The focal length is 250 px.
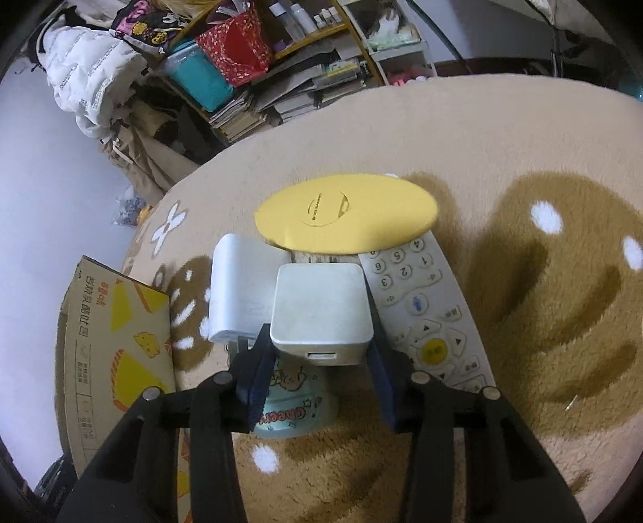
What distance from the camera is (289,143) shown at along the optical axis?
0.245 meters

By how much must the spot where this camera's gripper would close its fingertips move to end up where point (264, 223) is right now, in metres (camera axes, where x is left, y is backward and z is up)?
(0.043, -0.055, 0.070)

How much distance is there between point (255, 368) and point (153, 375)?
153 millimetres

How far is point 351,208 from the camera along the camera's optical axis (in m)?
0.139

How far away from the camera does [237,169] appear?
279mm

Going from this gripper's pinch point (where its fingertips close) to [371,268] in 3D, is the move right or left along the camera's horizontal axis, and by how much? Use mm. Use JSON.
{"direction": "right", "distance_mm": 25}

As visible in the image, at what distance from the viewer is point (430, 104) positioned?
170 millimetres

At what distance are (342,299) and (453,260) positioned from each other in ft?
0.206

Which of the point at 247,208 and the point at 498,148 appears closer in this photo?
the point at 498,148

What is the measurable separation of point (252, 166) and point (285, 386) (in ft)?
0.778

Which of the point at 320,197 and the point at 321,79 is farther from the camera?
the point at 321,79

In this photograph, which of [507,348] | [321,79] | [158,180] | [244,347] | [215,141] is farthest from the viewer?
[215,141]

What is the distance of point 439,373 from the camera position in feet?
0.292

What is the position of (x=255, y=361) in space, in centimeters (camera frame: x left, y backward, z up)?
(2.3, -8.4, -3.4)

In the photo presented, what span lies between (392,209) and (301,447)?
0.470 ft

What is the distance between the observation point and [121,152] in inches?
27.57

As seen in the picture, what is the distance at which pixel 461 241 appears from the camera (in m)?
0.118

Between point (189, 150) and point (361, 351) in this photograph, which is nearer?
point (361, 351)

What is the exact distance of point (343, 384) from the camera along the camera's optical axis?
122 millimetres

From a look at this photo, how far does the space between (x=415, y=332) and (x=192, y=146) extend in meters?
1.225

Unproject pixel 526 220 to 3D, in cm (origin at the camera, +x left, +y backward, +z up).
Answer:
(-11.3, -9.9, 2.6)

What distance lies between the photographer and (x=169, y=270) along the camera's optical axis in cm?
25.2

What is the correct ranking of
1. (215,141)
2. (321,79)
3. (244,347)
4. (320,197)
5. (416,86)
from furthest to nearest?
1. (215,141)
2. (321,79)
3. (416,86)
4. (320,197)
5. (244,347)

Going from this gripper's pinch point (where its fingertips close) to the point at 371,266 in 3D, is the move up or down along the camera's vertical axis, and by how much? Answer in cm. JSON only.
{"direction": "up", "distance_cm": 3.7}

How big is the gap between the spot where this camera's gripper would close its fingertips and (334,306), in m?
0.028

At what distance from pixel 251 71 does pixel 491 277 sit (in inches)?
33.76

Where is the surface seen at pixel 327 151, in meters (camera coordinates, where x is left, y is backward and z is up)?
(-0.006, -0.204, 0.103)
